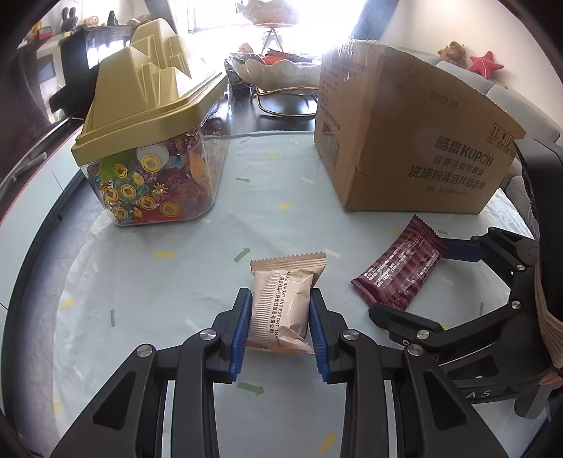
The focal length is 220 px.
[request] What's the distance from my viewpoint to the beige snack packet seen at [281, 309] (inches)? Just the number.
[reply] 4.0
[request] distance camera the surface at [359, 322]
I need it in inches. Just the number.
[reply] 5.1
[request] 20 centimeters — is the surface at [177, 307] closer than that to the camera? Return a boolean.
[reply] True
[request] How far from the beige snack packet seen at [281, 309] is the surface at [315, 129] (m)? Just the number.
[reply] 0.247
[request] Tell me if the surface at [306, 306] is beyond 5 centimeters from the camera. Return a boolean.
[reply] True
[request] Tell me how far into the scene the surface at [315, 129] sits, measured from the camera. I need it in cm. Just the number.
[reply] 26.1
